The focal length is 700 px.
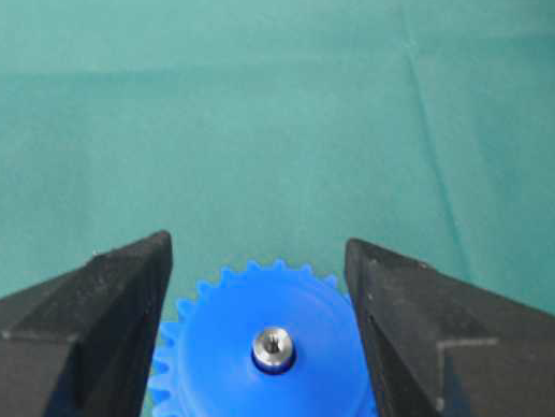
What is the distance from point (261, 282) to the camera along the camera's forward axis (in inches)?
8.74

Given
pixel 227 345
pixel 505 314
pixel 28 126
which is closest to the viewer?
pixel 505 314

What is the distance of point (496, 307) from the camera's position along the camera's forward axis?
10.9 cm

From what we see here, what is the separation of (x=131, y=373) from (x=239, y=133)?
187mm

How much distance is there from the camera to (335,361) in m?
0.209

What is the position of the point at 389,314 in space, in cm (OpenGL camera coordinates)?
(2.0, -1.9, -12.7)

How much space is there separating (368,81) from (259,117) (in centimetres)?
5.5

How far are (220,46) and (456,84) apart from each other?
4.41 inches

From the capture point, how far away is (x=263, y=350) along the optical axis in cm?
20.5

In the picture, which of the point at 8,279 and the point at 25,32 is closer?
the point at 8,279

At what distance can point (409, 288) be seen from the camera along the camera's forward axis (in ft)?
0.386

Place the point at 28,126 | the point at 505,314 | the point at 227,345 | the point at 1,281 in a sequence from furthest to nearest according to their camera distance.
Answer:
the point at 28,126 → the point at 1,281 → the point at 227,345 → the point at 505,314

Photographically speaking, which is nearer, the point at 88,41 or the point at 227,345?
the point at 227,345

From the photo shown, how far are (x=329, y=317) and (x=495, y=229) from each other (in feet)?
0.339

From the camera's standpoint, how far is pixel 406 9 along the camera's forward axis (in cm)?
35.1

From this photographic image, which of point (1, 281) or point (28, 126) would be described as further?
point (28, 126)

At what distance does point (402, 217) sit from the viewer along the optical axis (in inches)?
11.31

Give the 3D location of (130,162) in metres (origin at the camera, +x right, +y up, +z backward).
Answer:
(-0.063, 0.020, -0.298)

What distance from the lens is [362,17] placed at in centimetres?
34.7

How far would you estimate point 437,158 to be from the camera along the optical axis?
0.304m

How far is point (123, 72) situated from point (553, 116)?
0.196m

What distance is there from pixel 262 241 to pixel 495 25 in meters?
0.167

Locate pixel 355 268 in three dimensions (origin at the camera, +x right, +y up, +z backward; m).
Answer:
(0.017, -0.013, -0.154)
